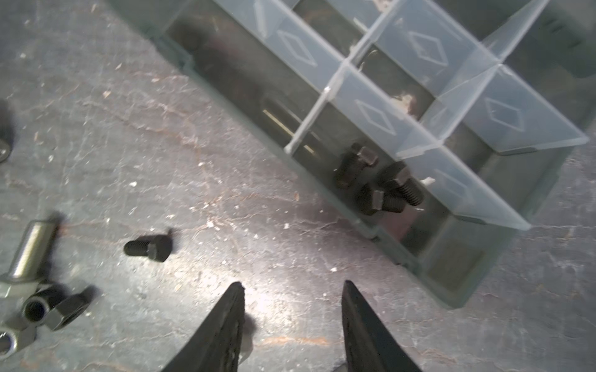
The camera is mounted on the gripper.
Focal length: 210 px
Input: Which way should the wrist camera pan, left or right, to bring the dark grey organiser box at pixel (444,276) to the middle of the image?
Output: right
Input: Which way should the loose black screw at pixel (148,248) slide to get farther from the centre of the photo, right or left?
Output: left
Input: Which image half, right or left, should the arm drop a lid in so it shares a side with the loose black screw at pixel (148,248)?
Output: left
